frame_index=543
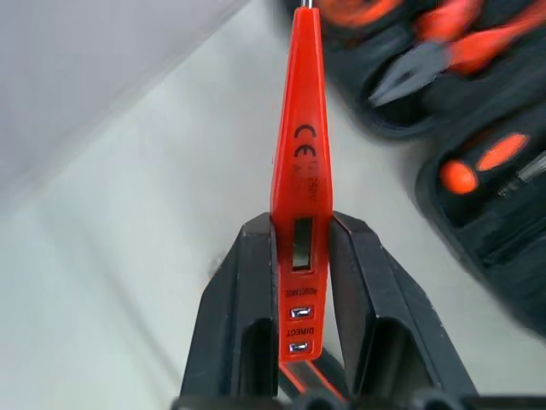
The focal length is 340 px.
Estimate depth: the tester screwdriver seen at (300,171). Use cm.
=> 8.8cm
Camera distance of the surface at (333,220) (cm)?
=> 9.3cm
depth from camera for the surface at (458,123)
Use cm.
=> 18.8cm
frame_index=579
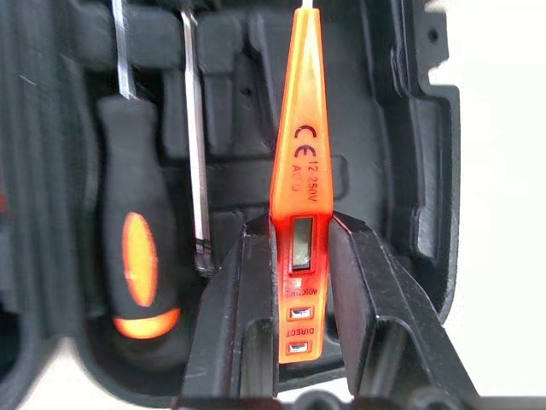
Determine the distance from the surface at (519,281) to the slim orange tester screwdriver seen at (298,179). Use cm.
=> 15.2cm
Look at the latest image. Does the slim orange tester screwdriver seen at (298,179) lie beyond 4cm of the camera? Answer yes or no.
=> Yes
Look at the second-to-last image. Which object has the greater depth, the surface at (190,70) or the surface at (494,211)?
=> The surface at (190,70)
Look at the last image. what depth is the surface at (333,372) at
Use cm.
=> 12.2cm
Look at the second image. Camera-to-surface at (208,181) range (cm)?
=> 12.9cm
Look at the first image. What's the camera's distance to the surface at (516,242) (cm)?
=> 19.0cm
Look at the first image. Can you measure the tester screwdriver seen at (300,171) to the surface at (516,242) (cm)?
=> 17.0cm
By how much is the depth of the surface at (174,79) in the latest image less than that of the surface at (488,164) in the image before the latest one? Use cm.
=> 6.9cm
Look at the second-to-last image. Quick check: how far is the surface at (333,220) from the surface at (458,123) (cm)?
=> 13.9cm
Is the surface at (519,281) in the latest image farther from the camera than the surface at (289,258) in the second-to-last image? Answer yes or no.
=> Yes
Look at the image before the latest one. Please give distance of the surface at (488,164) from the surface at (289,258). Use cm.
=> 15.2cm
